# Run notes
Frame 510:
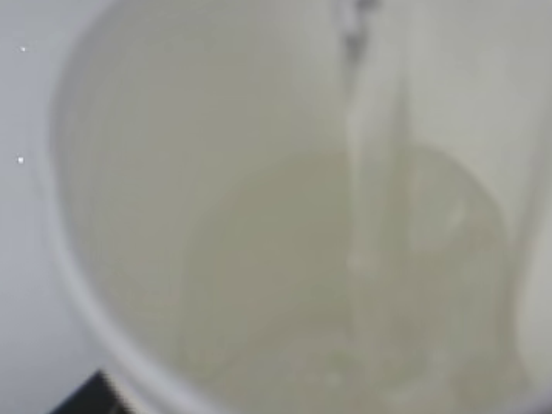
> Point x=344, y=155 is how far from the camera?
12.9 cm.
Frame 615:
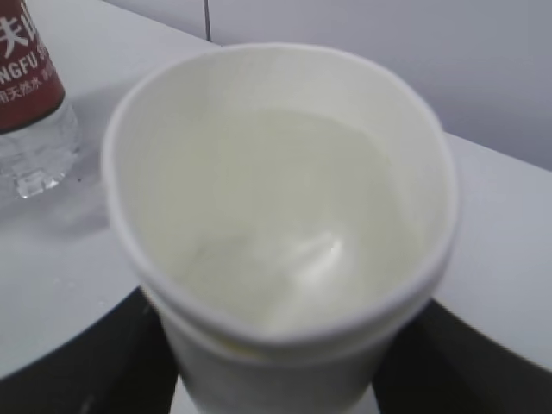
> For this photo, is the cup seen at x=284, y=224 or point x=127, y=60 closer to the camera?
The cup seen at x=284, y=224.
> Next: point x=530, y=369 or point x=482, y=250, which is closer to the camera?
Point x=530, y=369.
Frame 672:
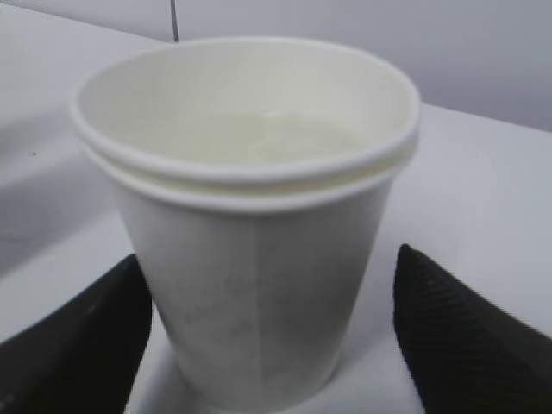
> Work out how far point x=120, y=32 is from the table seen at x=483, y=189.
41.9 cm.
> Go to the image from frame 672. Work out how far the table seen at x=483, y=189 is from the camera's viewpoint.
21.2 cm.
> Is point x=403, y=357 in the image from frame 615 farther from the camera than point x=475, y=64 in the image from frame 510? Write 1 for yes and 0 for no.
0
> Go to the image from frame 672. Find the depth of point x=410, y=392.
12.5 cm.
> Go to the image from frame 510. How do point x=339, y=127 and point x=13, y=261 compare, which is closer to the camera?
Point x=339, y=127.
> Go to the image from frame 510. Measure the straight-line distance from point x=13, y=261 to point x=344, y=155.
14.1 cm.
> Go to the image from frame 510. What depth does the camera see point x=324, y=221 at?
13.5 cm.
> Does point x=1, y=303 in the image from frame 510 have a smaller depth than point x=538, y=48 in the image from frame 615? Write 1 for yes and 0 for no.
1
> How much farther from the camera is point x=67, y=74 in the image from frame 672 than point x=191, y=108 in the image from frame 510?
25.6 cm.
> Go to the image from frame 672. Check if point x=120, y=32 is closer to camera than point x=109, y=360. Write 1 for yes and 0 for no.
0
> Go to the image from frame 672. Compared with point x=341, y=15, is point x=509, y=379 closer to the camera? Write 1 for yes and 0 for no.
1
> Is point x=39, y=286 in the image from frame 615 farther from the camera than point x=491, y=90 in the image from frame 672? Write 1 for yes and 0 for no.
0
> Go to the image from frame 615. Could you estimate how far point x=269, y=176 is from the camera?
12.7 cm.
